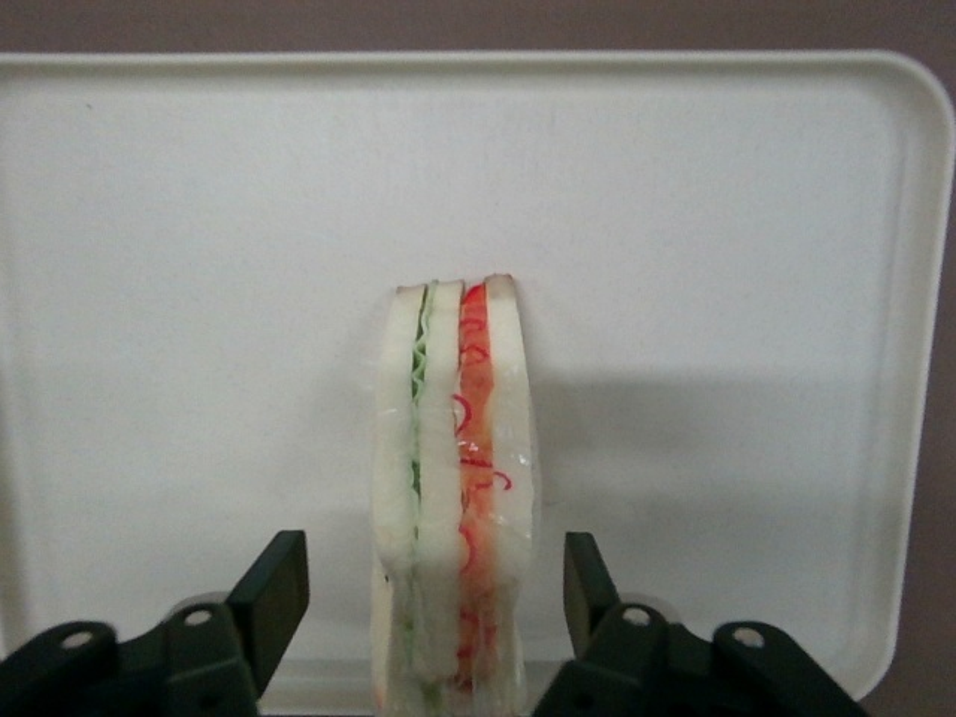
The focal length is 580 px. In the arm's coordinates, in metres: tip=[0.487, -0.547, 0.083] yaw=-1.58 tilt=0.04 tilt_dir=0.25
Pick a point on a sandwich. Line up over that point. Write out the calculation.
Sandwich: at (456, 478)
Where the gripper would land: (439, 551)
Error right in the image ≈ 0.005 m
Error up in the image ≈ 0.022 m
Image right, in the arm's axes = (cos(yaw), sin(yaw)) = (cos(-1.58), sin(-1.58)) = (-0.009, -1.000)
Image up, in the arm's axes = (-sin(yaw), cos(yaw)) = (1.000, -0.009)
Move = error right × image right + error up × image up = 0.005 × (-0.009, -1.000) + 0.022 × (1.000, -0.009) = (0.022, -0.005) m
Goal = tip + move = (0.487, -0.547) + (0.022, -0.005) = (0.509, -0.552) m
Distance to move = √(0.022² + (-0.005)²) = 0.023 m
Lined up before moving (within 0.02 m)? 0.023 ≥ 0.02, so no
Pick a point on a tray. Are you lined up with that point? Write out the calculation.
Tray: at (716, 299)
Where the gripper would land: (439, 551)
Error right in the image ≈ 0.105 m
Error up in the image ≈ 0.069 m
Image right, in the arm's axes = (cos(yaw), sin(yaw)) = (cos(-1.58), sin(-1.58)) = (-0.009, -1.000)
Image up, in the arm's axes = (-sin(yaw), cos(yaw)) = (1.000, -0.009)
Move = error right × image right + error up × image up = 0.105 × (-0.009, -1.000) + 0.069 × (1.000, -0.009) = (0.068, -0.106) m
Goal = tip + move = (0.487, -0.547) + (0.068, -0.106) = (0.555, -0.653) m
Distance to move = √(0.068² + (-0.106)²) = 0.126 m
Lined up (within 0.02 m)? 0.126 ≥ 0.02, so no
